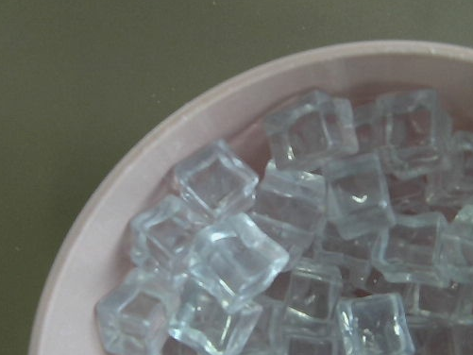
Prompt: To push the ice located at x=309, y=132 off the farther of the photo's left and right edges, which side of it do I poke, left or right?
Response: Right.

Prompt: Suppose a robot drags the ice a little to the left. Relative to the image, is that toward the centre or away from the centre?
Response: Toward the centre.

